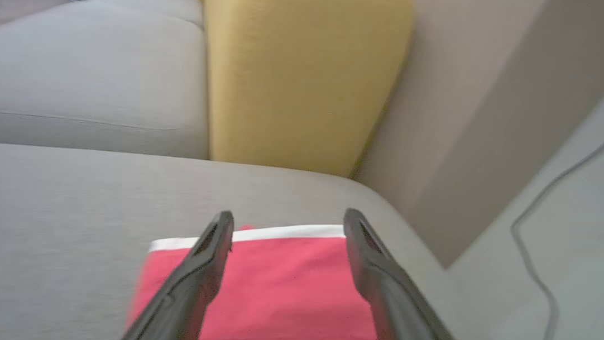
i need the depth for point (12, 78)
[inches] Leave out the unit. 17.2
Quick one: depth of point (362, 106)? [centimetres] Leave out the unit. 51.3
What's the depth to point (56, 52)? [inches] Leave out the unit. 21.9
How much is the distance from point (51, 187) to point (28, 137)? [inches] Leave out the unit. 10.3
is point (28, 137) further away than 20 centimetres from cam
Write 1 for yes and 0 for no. 1
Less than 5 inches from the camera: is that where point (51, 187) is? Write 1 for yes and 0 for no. 0
